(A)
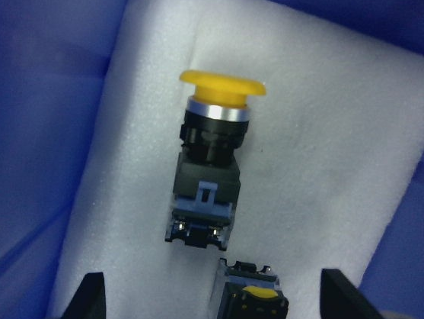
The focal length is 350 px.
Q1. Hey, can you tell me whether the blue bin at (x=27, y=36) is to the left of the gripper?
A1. yes

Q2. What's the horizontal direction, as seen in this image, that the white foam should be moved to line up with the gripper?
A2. left

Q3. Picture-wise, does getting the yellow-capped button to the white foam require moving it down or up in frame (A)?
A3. down

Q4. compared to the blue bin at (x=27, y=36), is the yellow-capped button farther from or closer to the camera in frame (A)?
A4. farther

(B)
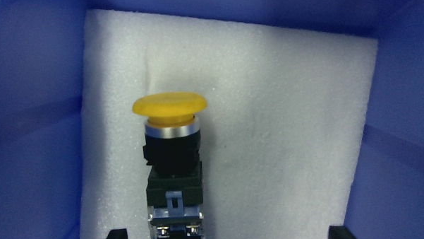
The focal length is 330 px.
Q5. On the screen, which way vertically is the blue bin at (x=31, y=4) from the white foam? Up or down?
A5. up

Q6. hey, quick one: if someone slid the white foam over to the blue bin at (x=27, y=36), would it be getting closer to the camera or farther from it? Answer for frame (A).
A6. closer

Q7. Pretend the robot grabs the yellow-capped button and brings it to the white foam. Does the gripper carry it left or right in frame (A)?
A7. right

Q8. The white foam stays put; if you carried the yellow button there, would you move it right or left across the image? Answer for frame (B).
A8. right

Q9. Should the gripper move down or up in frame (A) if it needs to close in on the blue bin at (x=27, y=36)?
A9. up

